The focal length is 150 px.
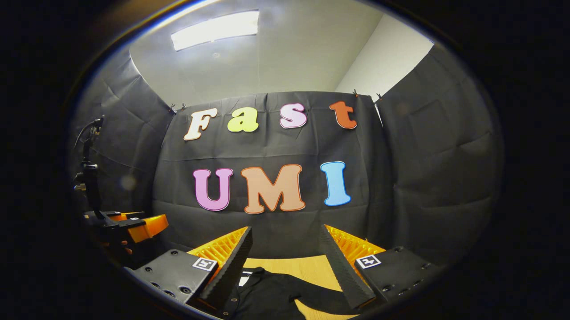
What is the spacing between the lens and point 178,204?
77.5 centimetres

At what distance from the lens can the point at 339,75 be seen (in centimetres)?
173.9

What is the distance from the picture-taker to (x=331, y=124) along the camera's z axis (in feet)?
3.121

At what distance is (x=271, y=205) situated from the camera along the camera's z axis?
0.792 meters

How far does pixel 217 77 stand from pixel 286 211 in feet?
7.617

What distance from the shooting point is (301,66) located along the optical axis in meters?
1.614

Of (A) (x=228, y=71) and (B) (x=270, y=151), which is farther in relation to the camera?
(A) (x=228, y=71)

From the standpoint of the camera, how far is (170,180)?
82.4 centimetres

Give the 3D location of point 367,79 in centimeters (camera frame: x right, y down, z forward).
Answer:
(106.0, -131.5, 121.5)

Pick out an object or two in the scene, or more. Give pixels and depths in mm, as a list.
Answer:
- table (312, 266): 568 mm

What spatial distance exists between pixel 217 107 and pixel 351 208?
4.224 feet

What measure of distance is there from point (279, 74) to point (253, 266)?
8.347 ft

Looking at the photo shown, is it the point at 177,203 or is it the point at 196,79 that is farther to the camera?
the point at 196,79

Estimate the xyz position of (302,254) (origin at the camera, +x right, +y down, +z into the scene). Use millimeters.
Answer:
(118, 520, 705)

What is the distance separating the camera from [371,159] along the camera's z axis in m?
0.861

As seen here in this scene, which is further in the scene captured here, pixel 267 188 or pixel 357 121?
pixel 357 121

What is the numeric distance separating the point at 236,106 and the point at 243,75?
1.291m

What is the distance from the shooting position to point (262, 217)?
774 mm
